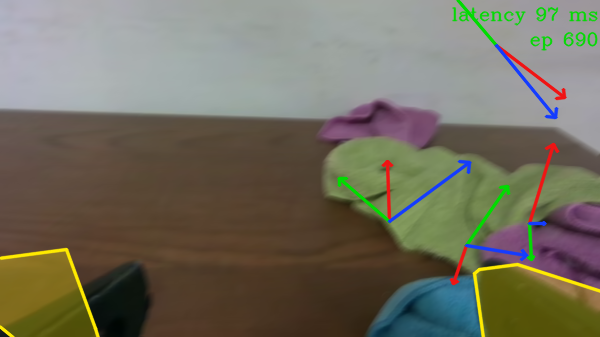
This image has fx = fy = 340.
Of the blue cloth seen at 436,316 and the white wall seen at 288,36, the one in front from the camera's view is the blue cloth.
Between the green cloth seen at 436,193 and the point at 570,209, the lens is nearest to the point at 570,209.
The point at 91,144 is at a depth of 50.0 centimetres.
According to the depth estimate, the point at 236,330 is 26.6 centimetres from the camera.
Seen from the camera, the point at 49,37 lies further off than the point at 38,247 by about 21.3 centimetres.
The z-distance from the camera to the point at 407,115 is 54.7 centimetres.
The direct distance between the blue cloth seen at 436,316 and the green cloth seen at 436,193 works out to 16.7 centimetres.
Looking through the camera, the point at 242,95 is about 59.8 centimetres away.
